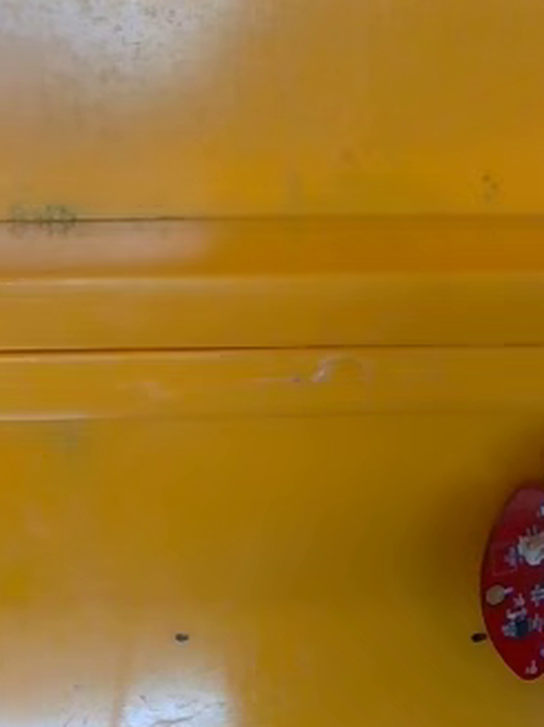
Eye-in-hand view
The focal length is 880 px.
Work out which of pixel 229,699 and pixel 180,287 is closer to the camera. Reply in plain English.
Of pixel 229,699 and pixel 180,287, nearest the camera position is pixel 180,287.
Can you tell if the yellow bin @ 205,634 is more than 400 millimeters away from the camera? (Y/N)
N
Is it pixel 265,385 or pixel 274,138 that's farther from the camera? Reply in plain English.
Given pixel 265,385 and pixel 274,138, the farther one from the lens is pixel 274,138.
